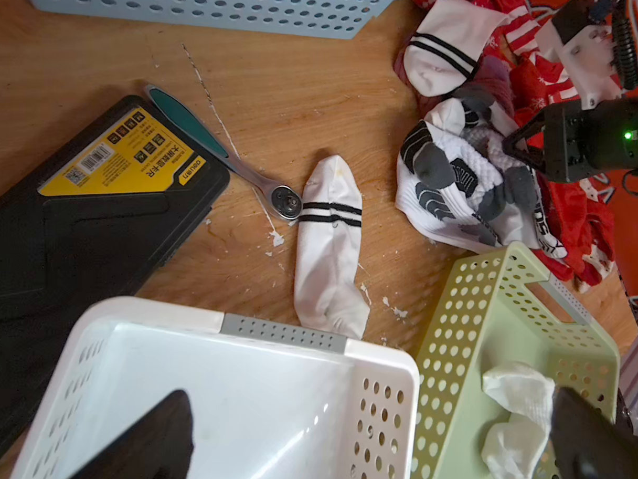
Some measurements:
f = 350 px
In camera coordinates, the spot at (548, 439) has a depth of 33.7 cm.
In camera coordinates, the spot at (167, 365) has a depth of 27.2 cm.
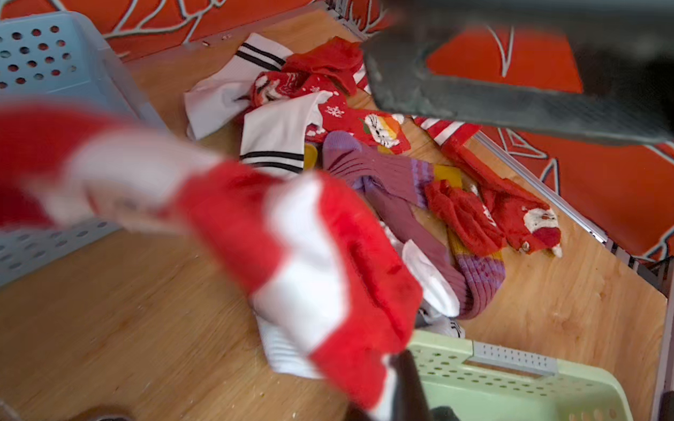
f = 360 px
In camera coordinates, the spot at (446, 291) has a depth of 32.8 cm.
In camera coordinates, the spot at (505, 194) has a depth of 46.7 cm.
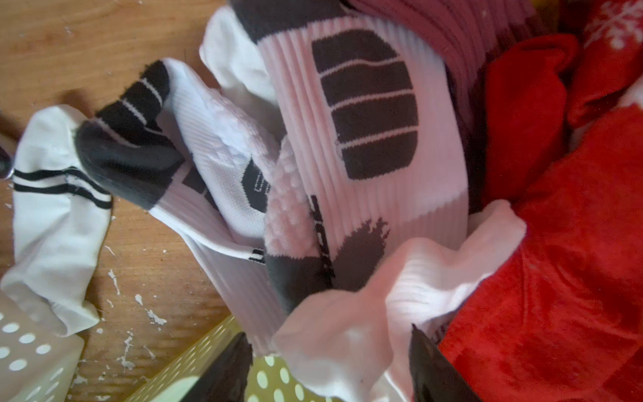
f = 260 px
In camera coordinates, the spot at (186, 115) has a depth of 15.5 cm.
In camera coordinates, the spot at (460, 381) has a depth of 6.8 cm.
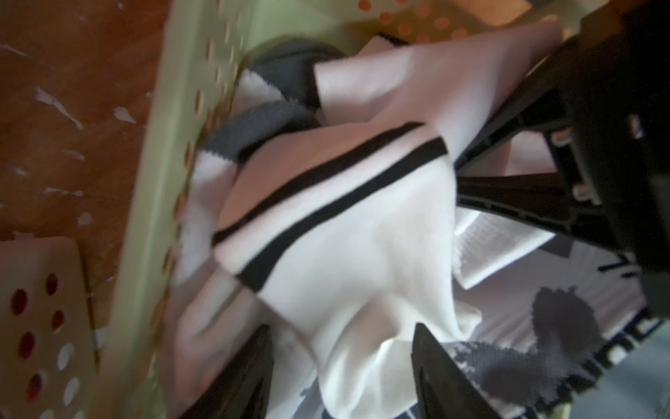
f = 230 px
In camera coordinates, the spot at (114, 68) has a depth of 11.4 cm.
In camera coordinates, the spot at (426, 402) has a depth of 7.8 cm.
